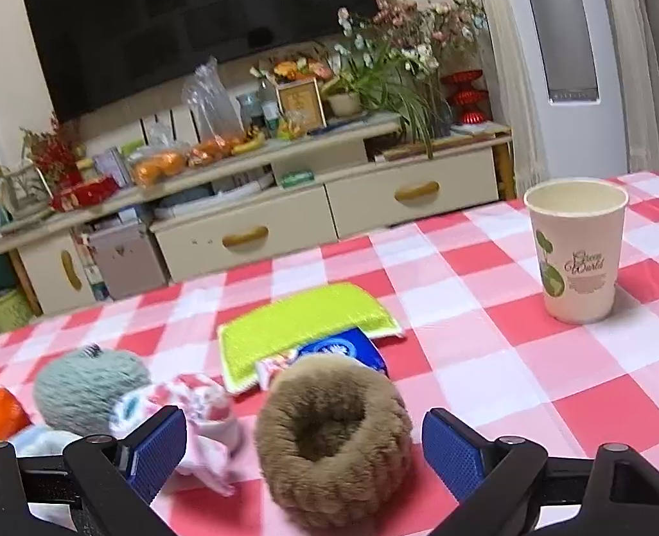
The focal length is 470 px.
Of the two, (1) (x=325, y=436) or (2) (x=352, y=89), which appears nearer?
(1) (x=325, y=436)

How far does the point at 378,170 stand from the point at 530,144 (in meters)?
0.45

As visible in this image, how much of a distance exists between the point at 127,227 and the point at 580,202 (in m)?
1.23

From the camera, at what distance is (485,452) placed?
9.5 centimetres

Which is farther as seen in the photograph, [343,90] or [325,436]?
[343,90]

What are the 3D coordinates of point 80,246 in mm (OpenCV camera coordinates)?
(-748, -74, 1311)

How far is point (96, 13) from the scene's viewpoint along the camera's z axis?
1254mm

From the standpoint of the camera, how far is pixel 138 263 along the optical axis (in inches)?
51.67

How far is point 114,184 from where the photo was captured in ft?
4.27

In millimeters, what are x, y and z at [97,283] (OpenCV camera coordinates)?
(-711, 39, 1358)

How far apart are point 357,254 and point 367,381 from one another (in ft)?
0.86

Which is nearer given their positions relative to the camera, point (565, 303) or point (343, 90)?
point (565, 303)

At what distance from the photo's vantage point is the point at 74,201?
4.144 ft

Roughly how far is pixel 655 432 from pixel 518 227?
26.9cm

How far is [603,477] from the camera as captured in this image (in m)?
0.07

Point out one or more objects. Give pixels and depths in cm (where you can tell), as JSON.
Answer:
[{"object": "paper cup", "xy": [578, 250], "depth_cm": 24.7}, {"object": "fluffy brown ring", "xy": [331, 445]}, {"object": "green sponge cloth", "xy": [305, 323], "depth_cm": 31.2}, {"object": "small blue-and-white packet", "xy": [331, 344]}]

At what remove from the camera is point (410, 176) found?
50.97 inches

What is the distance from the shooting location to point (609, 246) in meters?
0.24
